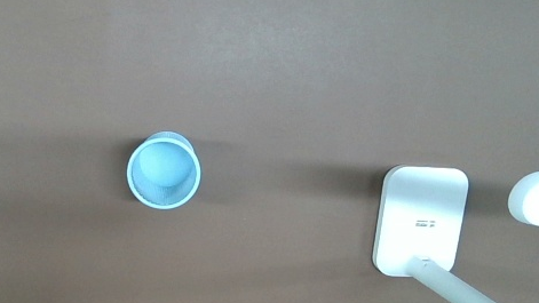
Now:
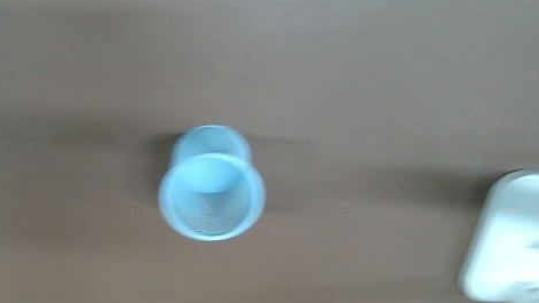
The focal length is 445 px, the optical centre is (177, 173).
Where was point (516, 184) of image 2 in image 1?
[398, 174]
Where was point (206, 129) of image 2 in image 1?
[161, 133]
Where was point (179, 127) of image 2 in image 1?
[140, 134]
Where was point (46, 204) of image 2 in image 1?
[35, 198]
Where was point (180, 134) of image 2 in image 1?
[141, 140]
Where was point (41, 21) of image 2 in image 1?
[40, 54]
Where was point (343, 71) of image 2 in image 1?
[261, 89]
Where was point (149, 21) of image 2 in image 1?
[118, 54]
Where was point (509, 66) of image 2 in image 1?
[378, 86]
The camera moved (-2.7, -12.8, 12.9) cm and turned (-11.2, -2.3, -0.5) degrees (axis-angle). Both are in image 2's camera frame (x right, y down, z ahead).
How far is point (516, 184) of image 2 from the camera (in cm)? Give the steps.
In image 1: (398, 174)
Lens distortion: small
Without the rotation = (398, 174) rotated by (11.2, 2.3, 0.5) degrees = (426, 87)
Disparity in y = 87 - 184 = -97 px
Pixels from centre = 87 - 173 = -86 px
Depth = (focal length * move down - pixels from centre * move ahead) / disparity = (445 * (-12.8) - (-86) * 12.9) / (-97) = (-5696 - (-1109.4)) / (-97) = -4586.6 / (-97) = 47.3 cm
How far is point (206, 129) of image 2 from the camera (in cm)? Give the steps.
In image 1: (161, 133)
Lens distortion: small
Without the rotation = (161, 133) rotated by (11.2, 2.3, 0.5) degrees = (179, 43)
Disparity in y = 43 - 129 = -86 px
Pixels from centre = 43 - 173 = -130 px
Depth = (focal length * move down - pixels from centre * move ahead) / disparity = (445 * (-12.8) - (-130) * 12.9) / (-86) = (-5696 - (-1677)) / (-86) = -4019 / (-86) = 46.7 cm
